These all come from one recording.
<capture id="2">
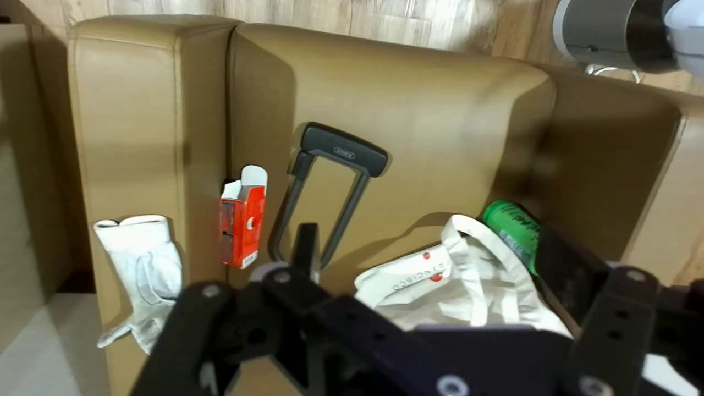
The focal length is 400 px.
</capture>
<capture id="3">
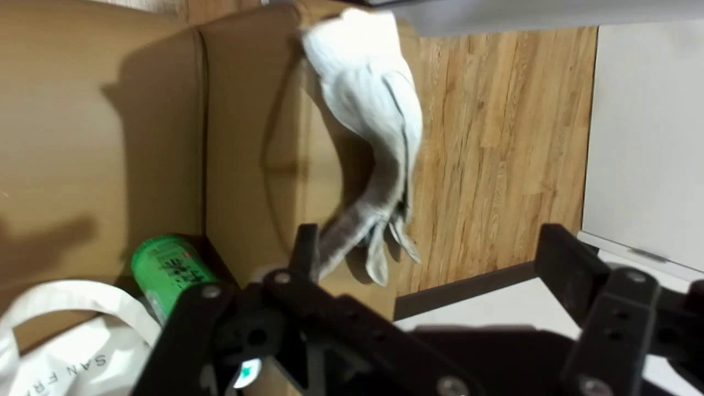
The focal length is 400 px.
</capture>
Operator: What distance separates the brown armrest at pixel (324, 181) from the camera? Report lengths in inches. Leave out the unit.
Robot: 10.9
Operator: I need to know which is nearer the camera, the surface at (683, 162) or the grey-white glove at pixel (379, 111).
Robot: grey-white glove at pixel (379, 111)
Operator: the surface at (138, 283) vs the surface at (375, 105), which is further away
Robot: surface at (138, 283)
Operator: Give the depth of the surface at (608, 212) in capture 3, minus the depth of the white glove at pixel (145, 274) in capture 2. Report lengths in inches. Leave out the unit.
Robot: 56.4
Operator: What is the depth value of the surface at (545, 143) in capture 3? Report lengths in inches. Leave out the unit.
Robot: 67.0
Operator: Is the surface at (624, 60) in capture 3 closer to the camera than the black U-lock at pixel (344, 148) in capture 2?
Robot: no
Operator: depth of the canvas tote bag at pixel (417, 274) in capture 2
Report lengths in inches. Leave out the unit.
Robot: 29.3
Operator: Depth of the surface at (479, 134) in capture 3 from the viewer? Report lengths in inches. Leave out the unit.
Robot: 56.4
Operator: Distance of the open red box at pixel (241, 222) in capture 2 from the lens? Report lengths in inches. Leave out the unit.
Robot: 26.1
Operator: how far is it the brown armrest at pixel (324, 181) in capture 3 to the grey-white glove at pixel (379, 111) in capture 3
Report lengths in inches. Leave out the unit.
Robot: 2.5
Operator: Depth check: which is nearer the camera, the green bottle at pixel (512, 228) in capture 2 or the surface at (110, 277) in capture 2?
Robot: surface at (110, 277) in capture 2
